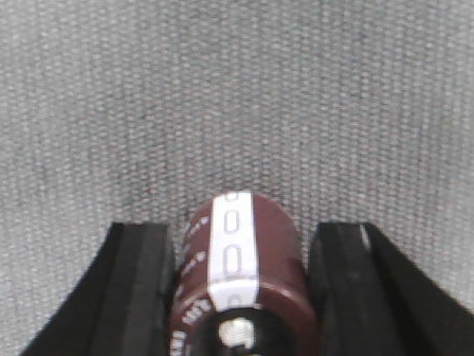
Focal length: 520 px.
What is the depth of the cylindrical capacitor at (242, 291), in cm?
9.1
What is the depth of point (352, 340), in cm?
7.7
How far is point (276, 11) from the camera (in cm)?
11.8
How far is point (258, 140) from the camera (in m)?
0.124
